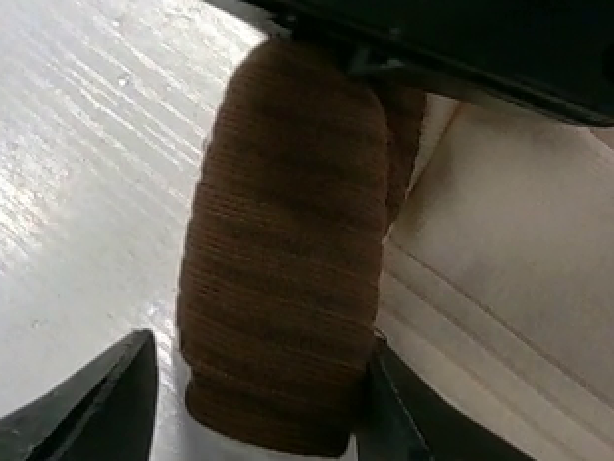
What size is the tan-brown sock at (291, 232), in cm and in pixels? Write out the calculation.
Physical size: about 6.3 cm
Opposite edges: (247, 441), (329, 58)
Size in the image = sqrt((329 - 247)^2 + (441 - 58)^2) = 392 px
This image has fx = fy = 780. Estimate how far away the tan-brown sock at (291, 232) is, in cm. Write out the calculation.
Distance = focal length * physical size / size in the image = 780 * 6.3 / 392 = 12.5 cm
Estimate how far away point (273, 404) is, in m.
0.13
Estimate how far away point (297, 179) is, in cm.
12.0
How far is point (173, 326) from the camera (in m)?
0.17
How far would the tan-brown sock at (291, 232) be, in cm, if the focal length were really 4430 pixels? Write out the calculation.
Distance = focal length * physical size / size in the image = 4430 * 6.3 / 392 = 71.2 cm
